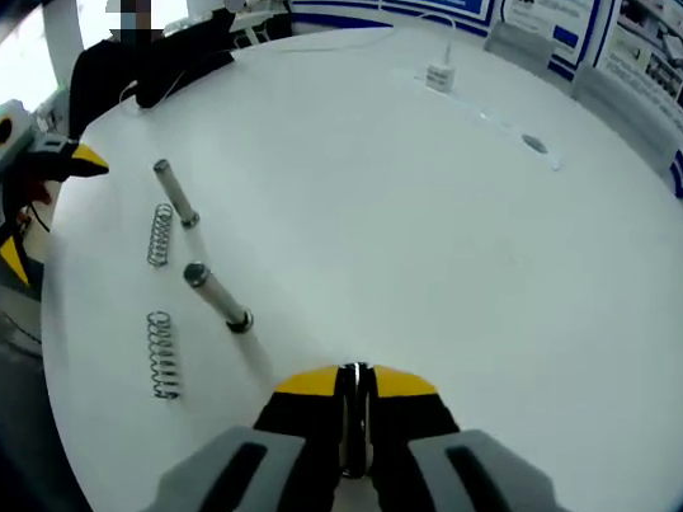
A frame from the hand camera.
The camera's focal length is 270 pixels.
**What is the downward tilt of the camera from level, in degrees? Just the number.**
57

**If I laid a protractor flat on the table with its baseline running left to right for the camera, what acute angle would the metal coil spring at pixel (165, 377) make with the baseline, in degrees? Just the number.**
73

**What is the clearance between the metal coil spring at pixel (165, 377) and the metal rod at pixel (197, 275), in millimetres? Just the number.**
40

